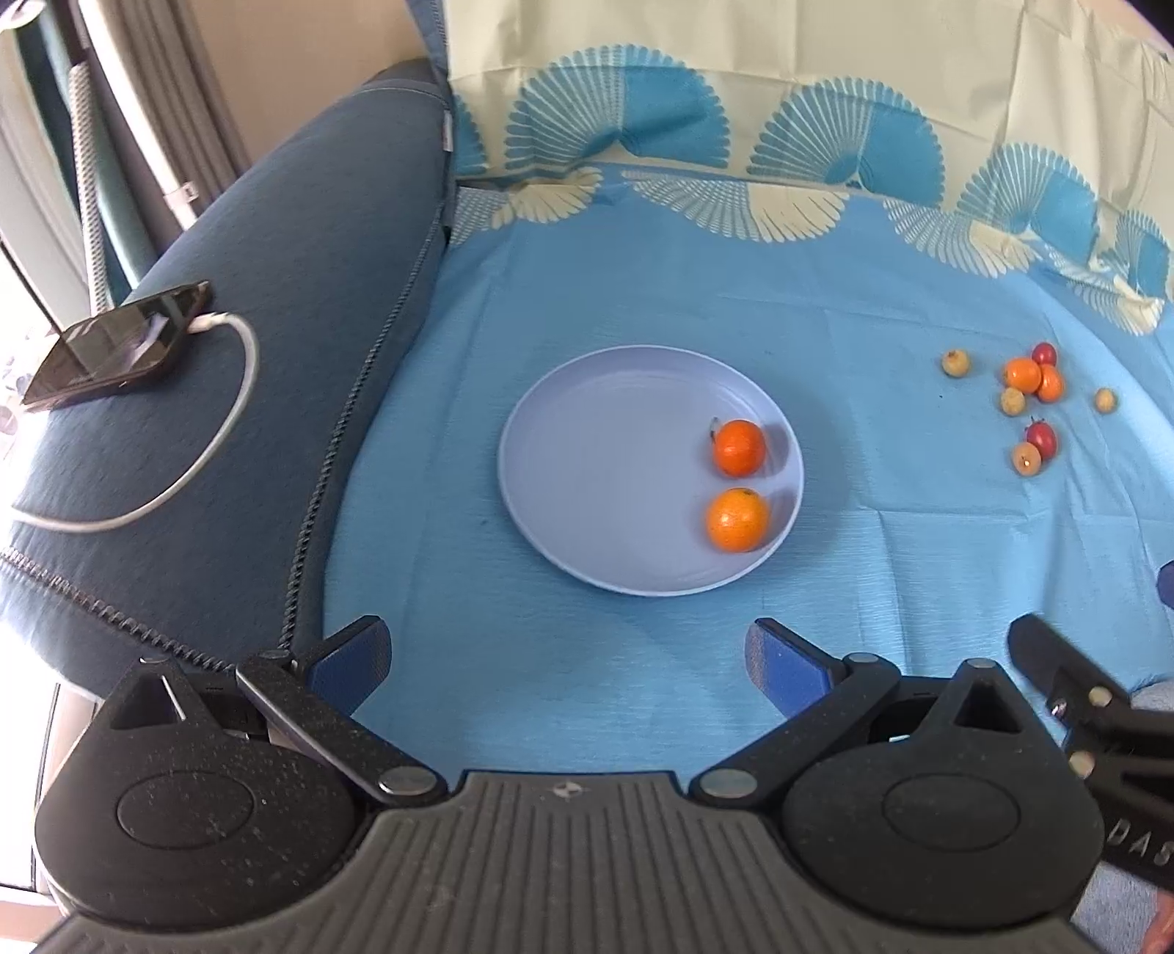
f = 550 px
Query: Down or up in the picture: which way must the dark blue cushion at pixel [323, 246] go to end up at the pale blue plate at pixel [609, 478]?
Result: Down.
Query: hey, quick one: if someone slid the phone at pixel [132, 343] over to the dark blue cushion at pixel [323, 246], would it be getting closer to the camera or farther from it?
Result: Farther.
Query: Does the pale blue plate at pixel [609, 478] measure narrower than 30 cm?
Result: Yes.
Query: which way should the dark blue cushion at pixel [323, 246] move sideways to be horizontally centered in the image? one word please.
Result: Right.
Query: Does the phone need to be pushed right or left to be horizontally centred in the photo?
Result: Right.
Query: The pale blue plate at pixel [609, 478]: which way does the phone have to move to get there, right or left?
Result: Right.
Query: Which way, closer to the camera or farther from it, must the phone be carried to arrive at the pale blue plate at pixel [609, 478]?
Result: Farther.
